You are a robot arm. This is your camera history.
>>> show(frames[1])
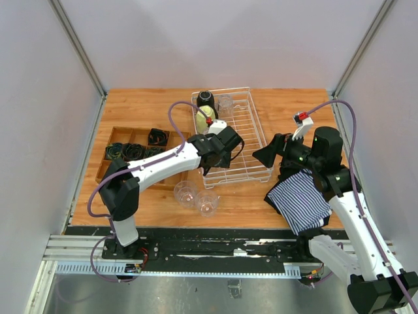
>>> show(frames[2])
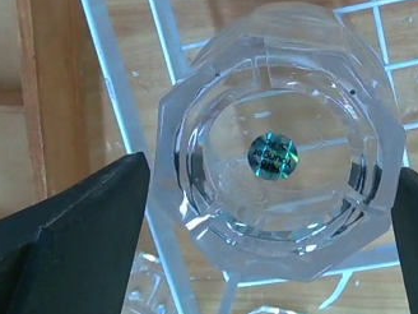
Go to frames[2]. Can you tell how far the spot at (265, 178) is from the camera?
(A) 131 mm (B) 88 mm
A
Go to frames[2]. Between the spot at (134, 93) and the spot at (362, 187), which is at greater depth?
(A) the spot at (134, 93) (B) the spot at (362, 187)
A
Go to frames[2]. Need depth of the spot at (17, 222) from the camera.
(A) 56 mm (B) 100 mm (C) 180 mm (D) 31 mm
B
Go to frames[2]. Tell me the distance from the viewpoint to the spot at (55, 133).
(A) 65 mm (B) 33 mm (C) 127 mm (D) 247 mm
D
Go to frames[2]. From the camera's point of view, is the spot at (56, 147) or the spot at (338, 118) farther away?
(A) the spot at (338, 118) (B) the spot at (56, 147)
B
